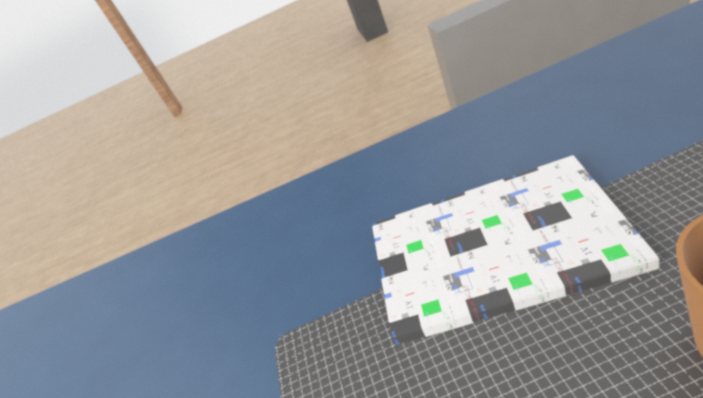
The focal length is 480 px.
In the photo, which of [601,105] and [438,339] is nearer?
[438,339]

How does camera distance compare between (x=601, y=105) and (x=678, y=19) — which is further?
(x=678, y=19)

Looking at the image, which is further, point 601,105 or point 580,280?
point 601,105

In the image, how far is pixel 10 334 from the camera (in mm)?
617

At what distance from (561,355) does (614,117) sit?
0.290 meters

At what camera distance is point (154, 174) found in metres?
2.654

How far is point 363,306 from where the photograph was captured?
43.9cm

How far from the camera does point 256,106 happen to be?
9.368ft

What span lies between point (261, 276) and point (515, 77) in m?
1.247

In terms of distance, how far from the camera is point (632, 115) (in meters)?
0.504

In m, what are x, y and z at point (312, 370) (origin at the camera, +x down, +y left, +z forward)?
(0.144, 0.033, 0.407)

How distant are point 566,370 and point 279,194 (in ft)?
1.326

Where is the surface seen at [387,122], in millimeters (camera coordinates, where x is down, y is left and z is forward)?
(-341, -162, 2164)

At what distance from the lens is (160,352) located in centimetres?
49.3

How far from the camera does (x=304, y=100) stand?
104.95 inches

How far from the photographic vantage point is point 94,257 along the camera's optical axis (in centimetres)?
221.7

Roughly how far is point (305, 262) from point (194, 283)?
142 mm

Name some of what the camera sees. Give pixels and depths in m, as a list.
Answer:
- book (503, 249): 0.415 m
